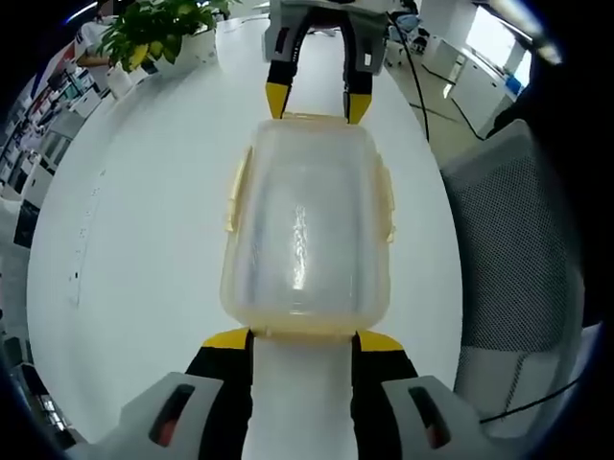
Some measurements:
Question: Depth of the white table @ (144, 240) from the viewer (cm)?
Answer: 19.9cm

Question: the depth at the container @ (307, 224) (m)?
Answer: 0.182m

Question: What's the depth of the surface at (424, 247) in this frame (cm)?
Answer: 20.3cm

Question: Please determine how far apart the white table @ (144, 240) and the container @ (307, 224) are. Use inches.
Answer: 8.1in

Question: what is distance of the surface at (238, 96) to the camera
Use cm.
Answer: 28.6cm

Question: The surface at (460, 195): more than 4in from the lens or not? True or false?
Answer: true

